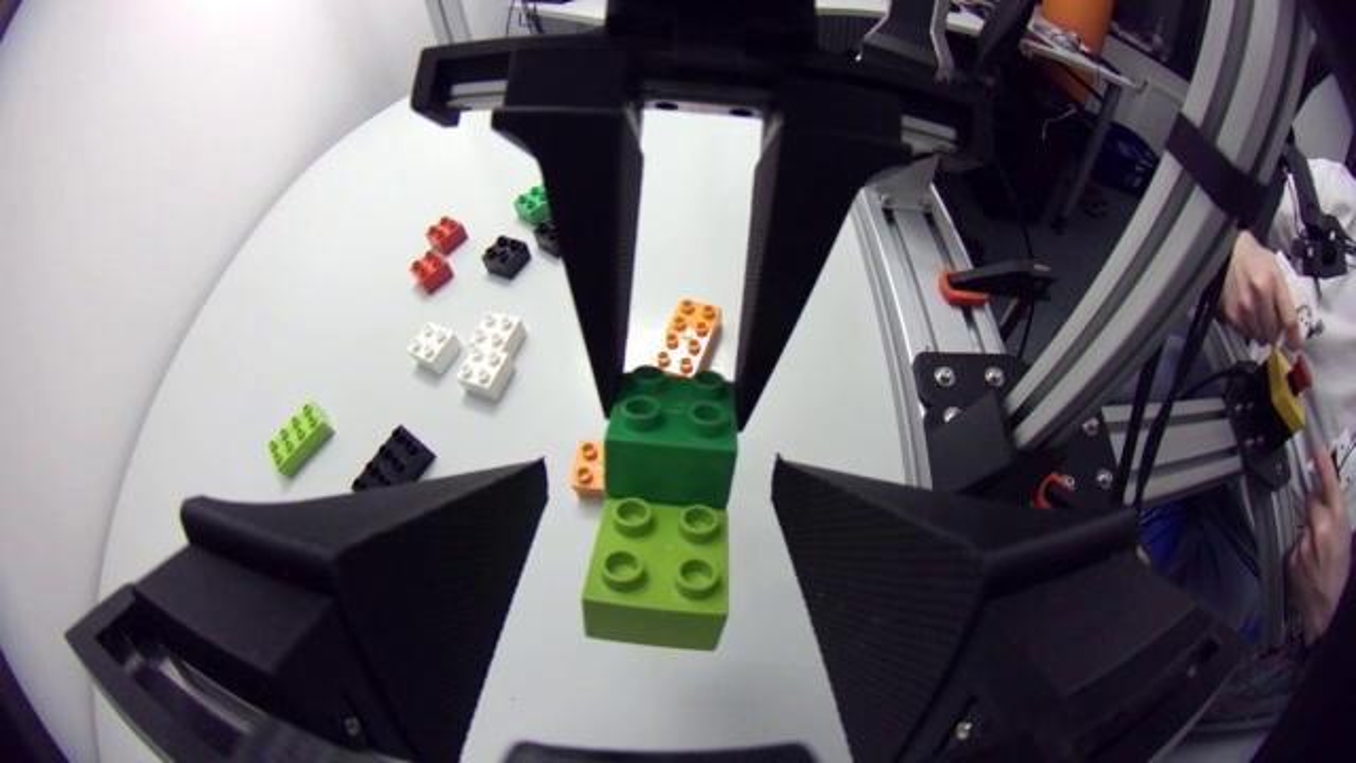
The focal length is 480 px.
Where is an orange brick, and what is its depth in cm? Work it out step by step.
Pixel: (585, 475)
Edge pixels: (586, 441), (586, 497)
Span in the image = 497 − 441 = 56 px
Real span ≈ 3.4 cm
Distance = focal length × real span / span in the image = 480 × 3.4 / 56 = 29.1 cm
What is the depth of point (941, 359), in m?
0.269
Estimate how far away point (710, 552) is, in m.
0.103
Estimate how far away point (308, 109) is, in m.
0.674
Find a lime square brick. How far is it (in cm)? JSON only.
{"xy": [657, 586], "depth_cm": 9.4}
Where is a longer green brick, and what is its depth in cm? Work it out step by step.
Pixel: (670, 448)
Edge pixels: (606, 430), (736, 441)
Span in the image = √((736 − 606)² + (441 − 430)²) = 130 px
Real span ≈ 3.0 cm
Distance = focal length × real span / span in the image = 480 × 3.0 / 130 = 11.1 cm
